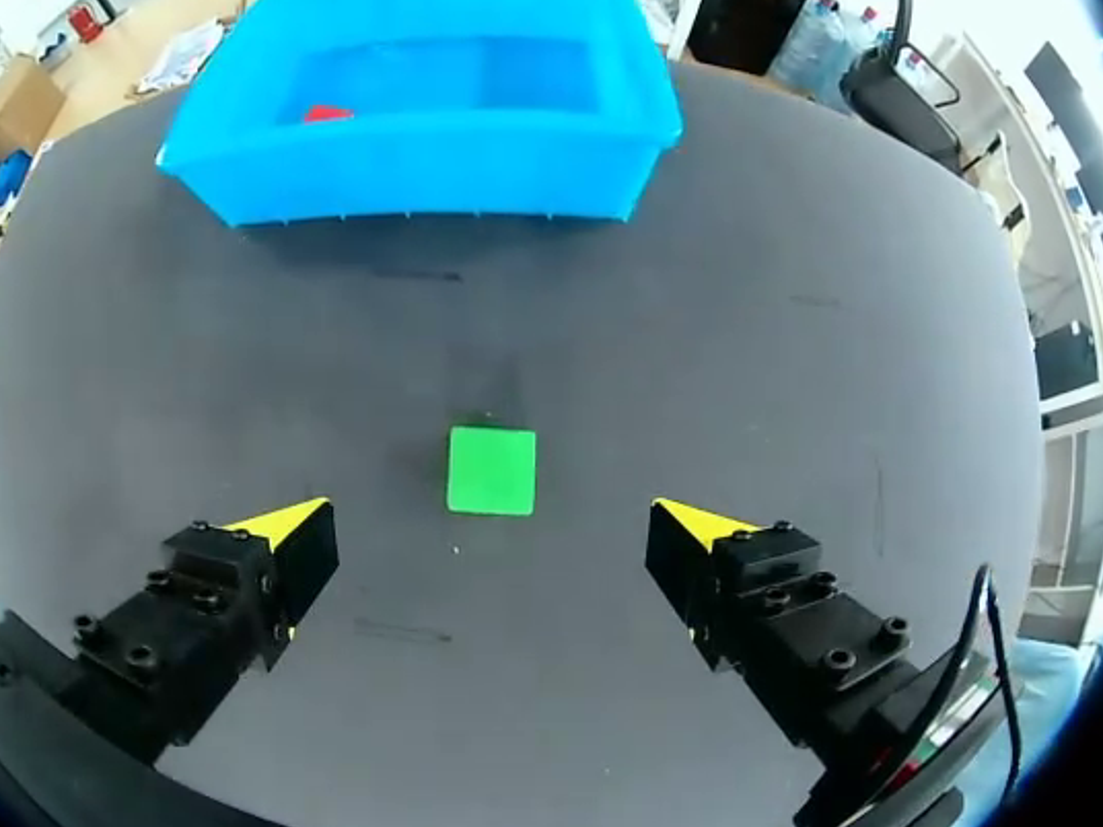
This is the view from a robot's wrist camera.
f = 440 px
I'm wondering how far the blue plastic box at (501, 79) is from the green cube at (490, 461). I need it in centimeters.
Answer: about 21.6 cm
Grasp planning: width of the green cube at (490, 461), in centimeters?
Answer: about 2.9 cm
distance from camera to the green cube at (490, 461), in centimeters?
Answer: about 14.2 cm
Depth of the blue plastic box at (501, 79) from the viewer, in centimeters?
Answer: about 22.3 cm
